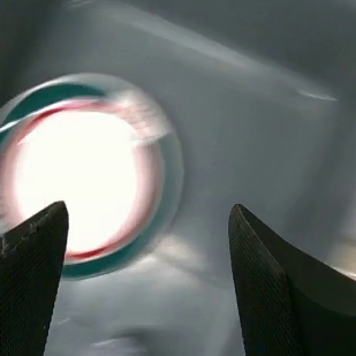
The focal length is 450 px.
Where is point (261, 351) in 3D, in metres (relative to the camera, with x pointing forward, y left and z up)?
(0.100, -0.018, -0.038)

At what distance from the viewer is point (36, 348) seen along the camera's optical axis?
0.116 metres

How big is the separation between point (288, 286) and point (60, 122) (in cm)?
41.2

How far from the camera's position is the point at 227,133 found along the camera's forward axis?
1.491ft

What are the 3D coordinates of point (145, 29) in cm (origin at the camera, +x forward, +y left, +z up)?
(47.1, 3.4, 15.7)

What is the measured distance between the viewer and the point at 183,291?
0.445 m

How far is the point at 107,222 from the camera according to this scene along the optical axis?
44.7 cm

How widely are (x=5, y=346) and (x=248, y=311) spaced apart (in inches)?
2.27

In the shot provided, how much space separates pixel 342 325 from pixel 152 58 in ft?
1.443

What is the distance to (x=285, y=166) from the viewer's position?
0.447 meters

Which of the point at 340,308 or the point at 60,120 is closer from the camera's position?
the point at 340,308

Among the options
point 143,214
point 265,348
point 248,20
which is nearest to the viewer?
point 265,348

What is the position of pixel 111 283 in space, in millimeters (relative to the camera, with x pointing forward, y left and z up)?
(452, 67, -105)

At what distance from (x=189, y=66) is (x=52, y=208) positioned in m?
0.352

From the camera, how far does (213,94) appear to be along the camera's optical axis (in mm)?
459

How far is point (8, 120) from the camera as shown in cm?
45.5

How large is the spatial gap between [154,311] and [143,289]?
24 mm

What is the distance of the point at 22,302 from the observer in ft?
0.341

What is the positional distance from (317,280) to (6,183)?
41.8cm

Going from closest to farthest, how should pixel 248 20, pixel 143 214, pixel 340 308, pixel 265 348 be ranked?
1. pixel 340 308
2. pixel 265 348
3. pixel 248 20
4. pixel 143 214

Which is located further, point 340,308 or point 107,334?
point 107,334

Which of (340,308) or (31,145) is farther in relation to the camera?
(31,145)

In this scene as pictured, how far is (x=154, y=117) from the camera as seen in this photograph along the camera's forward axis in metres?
0.460
